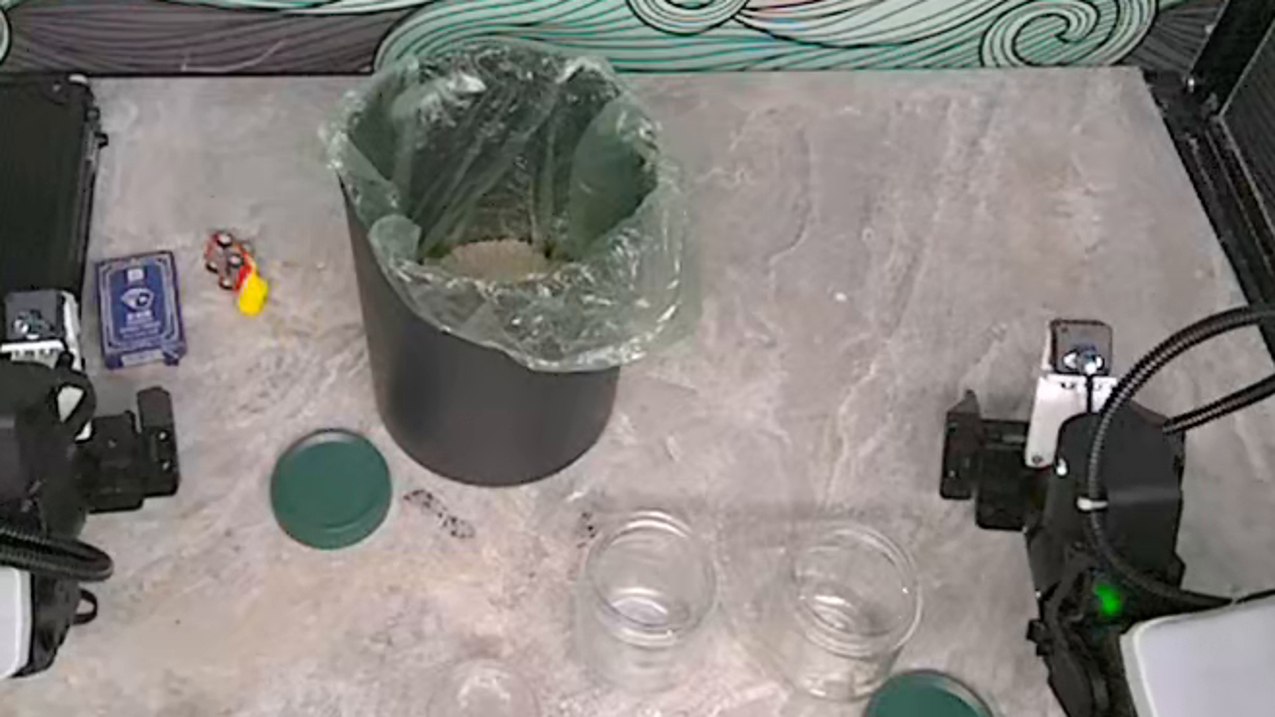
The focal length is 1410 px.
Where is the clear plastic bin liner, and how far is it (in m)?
(522, 204), 1.009 m
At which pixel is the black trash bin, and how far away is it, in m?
(458, 404), 0.960 m
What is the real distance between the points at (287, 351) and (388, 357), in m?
0.137
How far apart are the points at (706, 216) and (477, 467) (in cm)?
30.2
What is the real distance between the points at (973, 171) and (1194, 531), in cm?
33.9
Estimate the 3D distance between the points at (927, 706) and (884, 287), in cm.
33.4
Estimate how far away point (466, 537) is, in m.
0.960
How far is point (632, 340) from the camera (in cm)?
83.2
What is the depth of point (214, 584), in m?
0.938
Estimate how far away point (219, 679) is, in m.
0.902
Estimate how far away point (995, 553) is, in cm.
95.3
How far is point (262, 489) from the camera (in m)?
0.977
